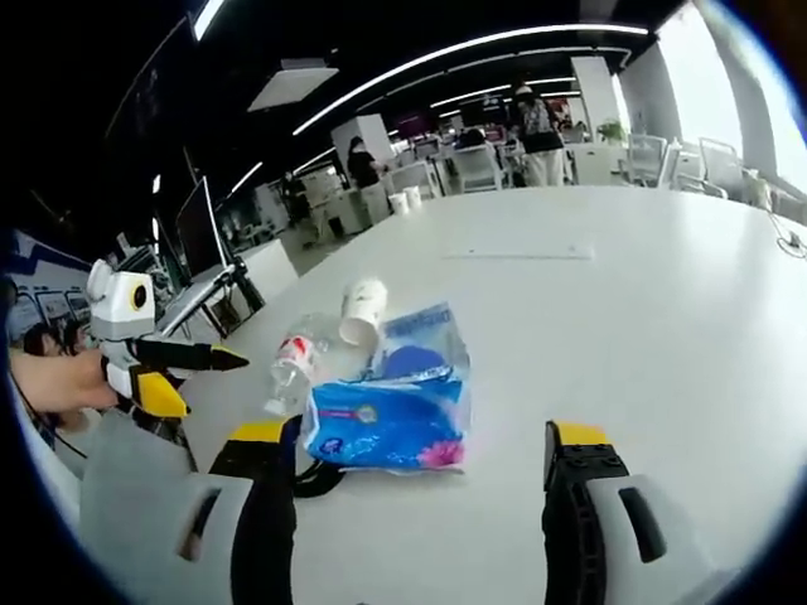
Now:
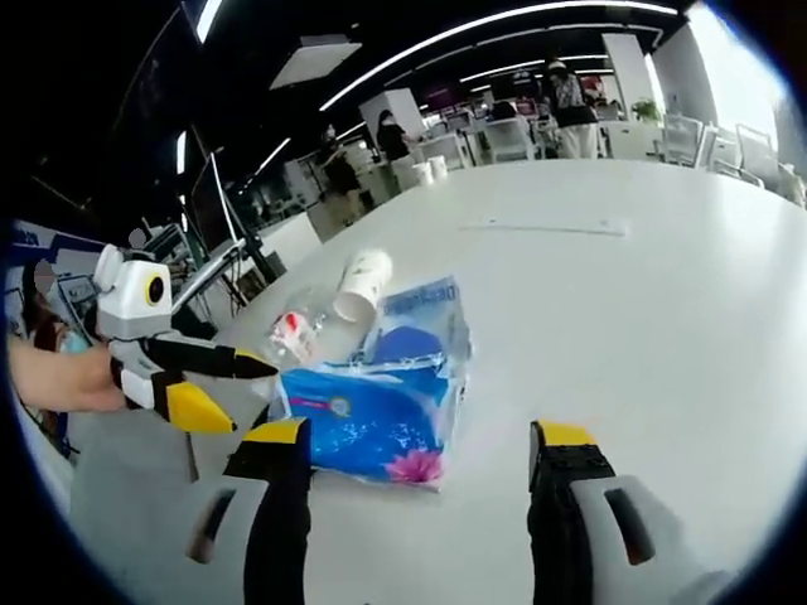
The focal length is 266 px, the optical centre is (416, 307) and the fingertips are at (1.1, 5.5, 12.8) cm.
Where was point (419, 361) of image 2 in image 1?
[430, 372]
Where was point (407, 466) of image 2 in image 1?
[435, 455]
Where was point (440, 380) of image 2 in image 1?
[454, 383]
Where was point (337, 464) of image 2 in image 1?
[372, 461]
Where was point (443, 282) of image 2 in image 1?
[438, 308]
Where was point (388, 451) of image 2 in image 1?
[417, 446]
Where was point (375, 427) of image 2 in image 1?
[401, 428]
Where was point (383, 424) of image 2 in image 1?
[409, 424]
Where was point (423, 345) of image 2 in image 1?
[427, 361]
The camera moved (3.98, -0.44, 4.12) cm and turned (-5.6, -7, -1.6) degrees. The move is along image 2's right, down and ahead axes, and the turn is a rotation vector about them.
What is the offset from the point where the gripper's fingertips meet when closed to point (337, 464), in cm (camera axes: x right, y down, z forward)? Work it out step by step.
In image 1: (372, 461)
Lens distortion: too large to triangulate
Estimated depth: about 15.1 cm
Right of the camera: about -5.3 cm
Down from the camera: about 10.6 cm
From the fingertips = (right, down, depth) - fingertips = (-5.3, 10.6, 15.1) - (1.1, 5.5, 12.8) = (-6.4, 5.1, 2.3) cm
Is that point where the fingertips would close? no
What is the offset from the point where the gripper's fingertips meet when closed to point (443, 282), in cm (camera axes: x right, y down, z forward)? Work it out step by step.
In image 1: (438, 308)
Lens distortion: small
Without the rotation = (438, 308) rotated by (5.6, 7, 1.6) degrees = (472, 283)
Shift in x = 472 - 443 = 29 px
Pixels from centre = 472 - 416 = 56 px
Depth = (focal length * move right - pixels from centre * move ahead) / shift = (266 * 3.98 - 56 * 4.12) / 29 = (1058.68 - 230.72) / 29 = 827.96 / 29 = 28.6 cm
Right of the camera = (x - centre x) * depth / focal length = (443 - 416) * 28.6 / 266 = 2.9 cm
Down from the camera = (y - centre y) * depth / focal length = (282 - 307) * 28.6 / 266 = -2.7 cm
From the fingertips = (right, down, depth) - fingertips = (2.9, -2.7, 28.6) - (1.1, 5.5, 12.8) = (1.8, -8.2, 15.8) cm
Is that point where the fingertips would close? no
